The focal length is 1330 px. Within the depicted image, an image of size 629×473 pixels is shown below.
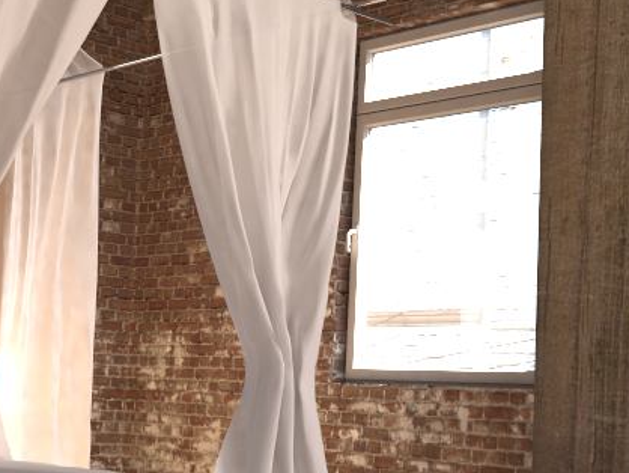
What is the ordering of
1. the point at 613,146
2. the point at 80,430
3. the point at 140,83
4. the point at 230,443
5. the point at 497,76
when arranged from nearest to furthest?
1. the point at 613,146
2. the point at 230,443
3. the point at 80,430
4. the point at 497,76
5. the point at 140,83

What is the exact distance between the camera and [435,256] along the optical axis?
21.3ft

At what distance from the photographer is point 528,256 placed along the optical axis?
20.0 feet

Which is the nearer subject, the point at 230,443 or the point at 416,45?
the point at 230,443

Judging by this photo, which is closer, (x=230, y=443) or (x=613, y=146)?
(x=613, y=146)

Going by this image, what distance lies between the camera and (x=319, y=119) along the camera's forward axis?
430 centimetres

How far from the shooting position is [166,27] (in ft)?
12.8

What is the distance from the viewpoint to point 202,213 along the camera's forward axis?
4044 mm

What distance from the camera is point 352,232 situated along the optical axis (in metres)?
6.84

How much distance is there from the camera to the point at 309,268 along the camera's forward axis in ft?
13.9

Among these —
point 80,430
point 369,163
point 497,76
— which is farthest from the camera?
point 369,163

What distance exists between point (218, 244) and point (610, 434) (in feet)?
5.84

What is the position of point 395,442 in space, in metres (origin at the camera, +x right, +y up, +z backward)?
(0.39, -0.99, -6.41)

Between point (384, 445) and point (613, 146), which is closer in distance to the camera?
point (613, 146)

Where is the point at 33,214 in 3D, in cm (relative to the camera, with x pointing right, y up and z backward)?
(-124, 10, -584)

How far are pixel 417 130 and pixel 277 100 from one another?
8.55 feet

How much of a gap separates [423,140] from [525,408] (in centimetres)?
150

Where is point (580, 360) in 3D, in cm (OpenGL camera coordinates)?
(52, -24, -260)

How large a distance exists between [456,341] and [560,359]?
3709mm

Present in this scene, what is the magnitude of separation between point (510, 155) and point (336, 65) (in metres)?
2.07

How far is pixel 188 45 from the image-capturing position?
392 cm

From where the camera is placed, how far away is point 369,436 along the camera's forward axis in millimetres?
6527

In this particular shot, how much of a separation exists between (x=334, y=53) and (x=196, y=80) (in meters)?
0.61
